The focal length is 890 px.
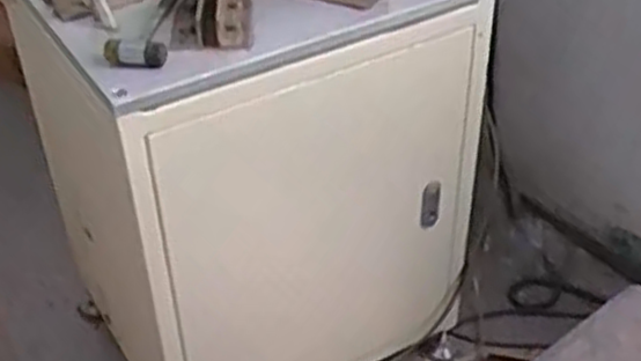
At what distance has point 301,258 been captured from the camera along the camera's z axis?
50.70 inches

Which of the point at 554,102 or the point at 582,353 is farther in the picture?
the point at 554,102

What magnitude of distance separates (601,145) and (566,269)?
251 millimetres

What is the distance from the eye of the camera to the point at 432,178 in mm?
1334

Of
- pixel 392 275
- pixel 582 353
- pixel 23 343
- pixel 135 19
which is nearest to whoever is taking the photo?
pixel 582 353

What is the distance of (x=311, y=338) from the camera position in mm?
1374

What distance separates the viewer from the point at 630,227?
1763 millimetres

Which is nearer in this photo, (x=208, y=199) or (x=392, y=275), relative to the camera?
(x=208, y=199)

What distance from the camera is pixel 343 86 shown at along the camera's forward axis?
1155 millimetres

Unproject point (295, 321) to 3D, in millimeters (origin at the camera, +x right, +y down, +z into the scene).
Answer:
(-38, 214, 1339)

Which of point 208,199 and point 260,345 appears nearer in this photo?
point 208,199

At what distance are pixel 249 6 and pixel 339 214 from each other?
1.067ft

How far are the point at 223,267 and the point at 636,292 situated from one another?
64.6 cm

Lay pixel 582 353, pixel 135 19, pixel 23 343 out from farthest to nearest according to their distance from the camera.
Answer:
pixel 23 343
pixel 135 19
pixel 582 353

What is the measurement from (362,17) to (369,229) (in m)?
0.34

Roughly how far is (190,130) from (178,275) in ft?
0.76

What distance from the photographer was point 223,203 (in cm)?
115.5

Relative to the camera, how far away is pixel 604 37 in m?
1.70

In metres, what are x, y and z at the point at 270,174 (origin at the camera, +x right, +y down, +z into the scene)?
(-0.067, -0.008, 1.173)

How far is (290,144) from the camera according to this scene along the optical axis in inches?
45.86

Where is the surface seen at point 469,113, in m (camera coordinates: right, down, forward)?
(0.211, -0.094, 1.282)

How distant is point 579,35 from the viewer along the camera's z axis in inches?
67.77

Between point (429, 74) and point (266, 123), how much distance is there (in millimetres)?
247
